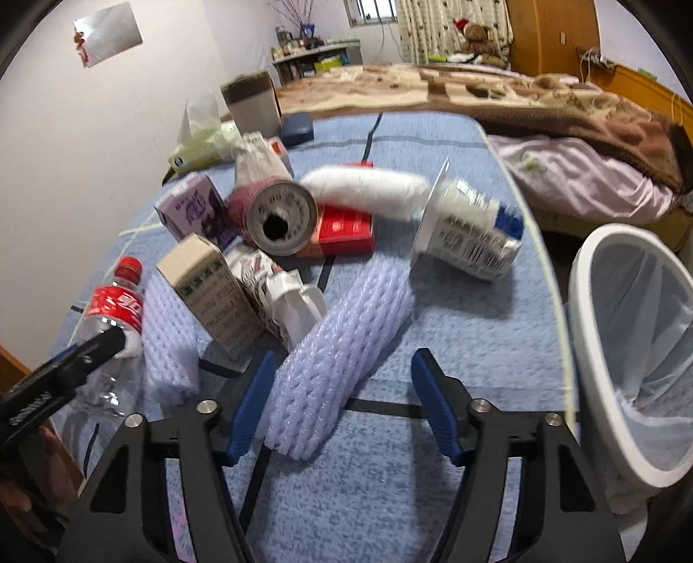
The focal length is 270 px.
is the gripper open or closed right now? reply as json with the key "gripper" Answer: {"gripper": "open"}
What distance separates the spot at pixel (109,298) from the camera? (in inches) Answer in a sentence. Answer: I'd say 5.8 inches.
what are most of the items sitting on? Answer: a blue table with dark lines
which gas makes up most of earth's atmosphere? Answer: nitrogen
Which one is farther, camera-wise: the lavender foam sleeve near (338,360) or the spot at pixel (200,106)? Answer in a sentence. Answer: My answer is the spot at pixel (200,106).
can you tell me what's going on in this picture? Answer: a black two-fingered gripper is reaching over a cluttered blue table with boxes, a can, bottles and lavender textured items, with a white bin to the right and a bed behind.
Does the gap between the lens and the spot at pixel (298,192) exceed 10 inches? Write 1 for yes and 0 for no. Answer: 0
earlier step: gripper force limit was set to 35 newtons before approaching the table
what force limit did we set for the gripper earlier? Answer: 35 newtons
